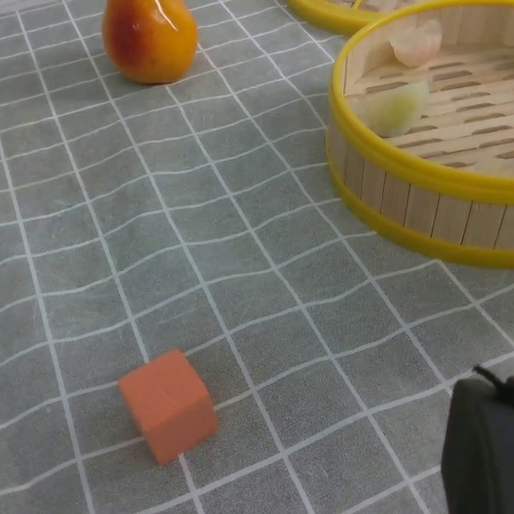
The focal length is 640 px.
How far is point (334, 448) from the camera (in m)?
0.327
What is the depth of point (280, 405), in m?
0.345
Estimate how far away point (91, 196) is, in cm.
47.6
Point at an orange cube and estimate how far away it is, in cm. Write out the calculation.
Pixel: (163, 387)
Edge pixels: (146, 364), (193, 445)
Size in pixels = √((193 - 146)² + (445 - 364)²) = 94 px
Actual size ≈ 4.8 cm
Distance from the camera = focal length × actual size / size in pixels = 640 × 4.8 / 94 = 32.7 cm
